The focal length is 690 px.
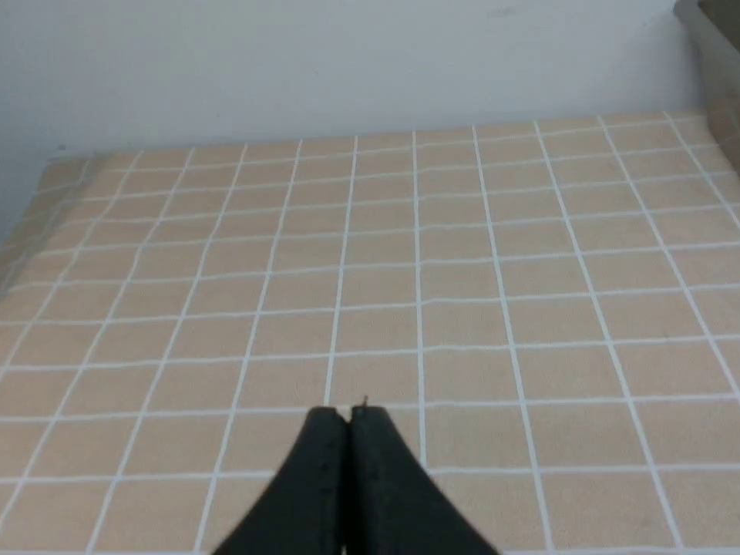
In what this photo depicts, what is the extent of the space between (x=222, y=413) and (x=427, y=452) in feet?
0.35

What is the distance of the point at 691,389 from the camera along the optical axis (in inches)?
13.05

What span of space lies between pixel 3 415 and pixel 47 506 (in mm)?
75

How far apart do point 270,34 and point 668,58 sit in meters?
0.30

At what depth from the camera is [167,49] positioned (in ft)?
1.84

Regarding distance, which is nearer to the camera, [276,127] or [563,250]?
[563,250]

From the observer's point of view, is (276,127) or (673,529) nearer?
(673,529)

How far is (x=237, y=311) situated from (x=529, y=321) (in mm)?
168

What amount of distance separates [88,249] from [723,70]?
415 millimetres

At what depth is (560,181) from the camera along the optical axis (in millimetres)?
490

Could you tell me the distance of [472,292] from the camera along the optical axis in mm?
403

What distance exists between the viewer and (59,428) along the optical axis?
0.35 meters

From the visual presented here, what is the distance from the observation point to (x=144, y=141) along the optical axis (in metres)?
0.61

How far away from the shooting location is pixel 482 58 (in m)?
0.55

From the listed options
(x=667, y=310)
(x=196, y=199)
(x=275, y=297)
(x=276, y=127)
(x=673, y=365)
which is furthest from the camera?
(x=276, y=127)

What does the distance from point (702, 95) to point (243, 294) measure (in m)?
0.39

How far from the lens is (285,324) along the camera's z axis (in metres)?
0.40

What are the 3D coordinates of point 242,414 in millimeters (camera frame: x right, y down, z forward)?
(-64, 69, 344)

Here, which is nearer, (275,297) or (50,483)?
(50,483)

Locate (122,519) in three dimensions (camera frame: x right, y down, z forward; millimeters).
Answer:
(-109, 106, 301)

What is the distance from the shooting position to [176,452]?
1.079ft

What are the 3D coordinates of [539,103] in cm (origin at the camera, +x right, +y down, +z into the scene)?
(13.6, -13.9, 56.9)

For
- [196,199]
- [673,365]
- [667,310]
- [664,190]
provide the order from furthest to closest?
[196,199], [664,190], [667,310], [673,365]
